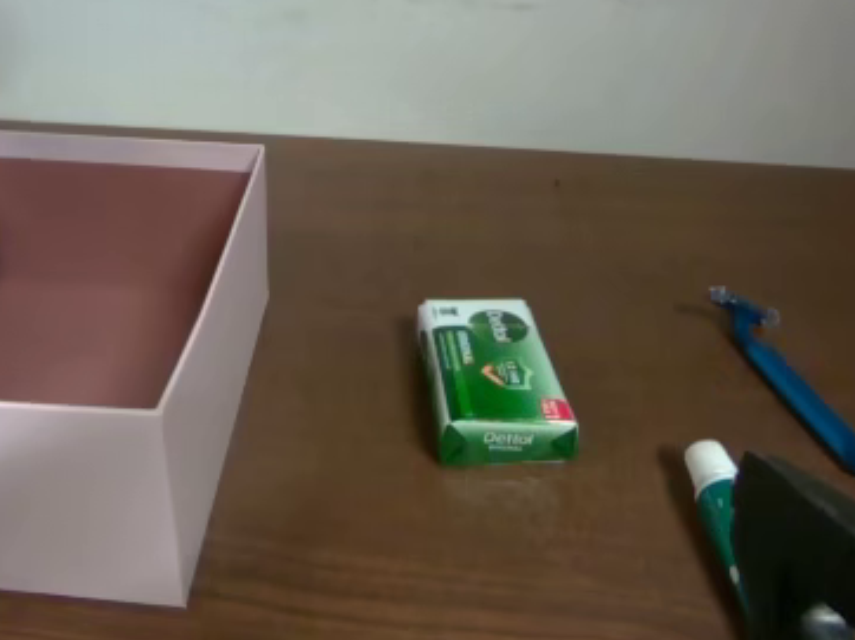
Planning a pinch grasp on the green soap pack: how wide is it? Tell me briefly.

5.5 cm

